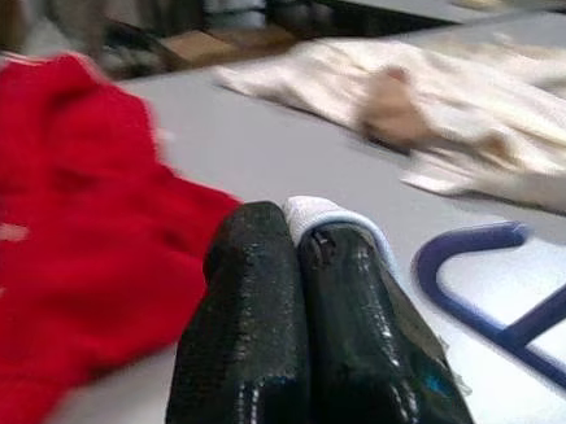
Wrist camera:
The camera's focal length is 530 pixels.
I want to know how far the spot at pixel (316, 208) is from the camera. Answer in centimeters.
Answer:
9.3 cm.
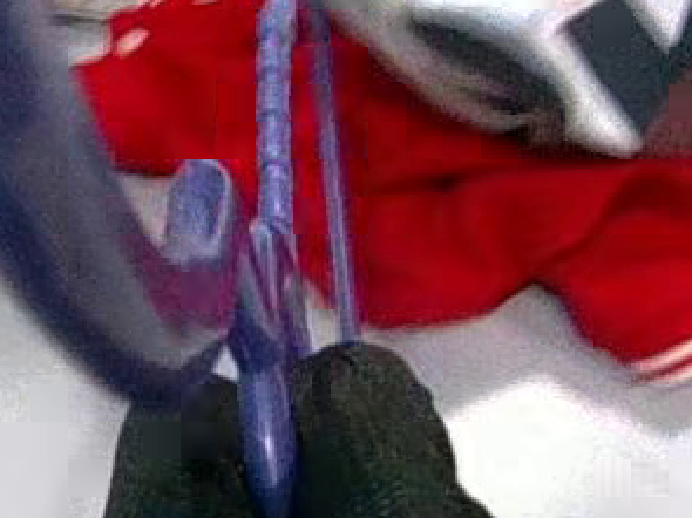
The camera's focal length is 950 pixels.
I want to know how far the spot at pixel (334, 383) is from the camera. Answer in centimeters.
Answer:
8.0 cm.
